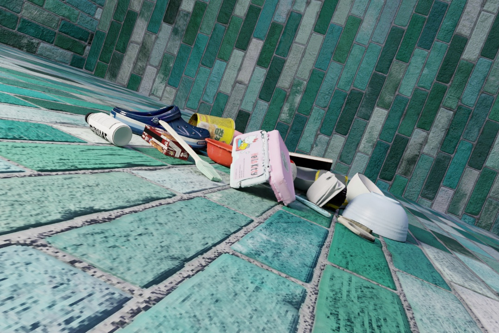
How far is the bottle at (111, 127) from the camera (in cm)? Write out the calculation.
Opposite edges: (85, 116), (130, 140)
Physical span ≈ 9.4 cm
Span in the image = √((130 − 85)² + (140 − 116)²) = 51 px
Focal length ≈ 420 px
Distance from the camera = focal length × physical span ÷ span in the image = 420 × 9.4 ÷ 51 = 77.4 cm
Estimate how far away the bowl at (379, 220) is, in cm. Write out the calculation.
Opposite edges: (345, 207), (407, 232)
Physical span ≈ 15.0 cm
Span in the image = √((407 − 345)² + (232 − 207)²) = 67 px
Distance from the camera = focal length × physical span ÷ span in the image = 420 × 15.0 ÷ 67 = 94.0 cm
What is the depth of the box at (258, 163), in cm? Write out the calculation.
Opposite edges: (277, 130), (278, 201)
Physical span ≈ 14.3 cm
Span in the image = √((278 − 277)² + (201 − 130)²) = 71 px
Distance from the camera = focal length × physical span ÷ span in the image = 420 × 14.3 ÷ 71 = 84.6 cm
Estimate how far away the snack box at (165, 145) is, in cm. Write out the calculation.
Opposite edges: (144, 128), (187, 158)
Physical span ≈ 11.3 cm
Span in the image = √((187 − 144)² + (158 − 128)²) = 52 px
Distance from the camera = focal length × physical span ÷ span in the image = 420 × 11.3 ÷ 52 = 91.3 cm
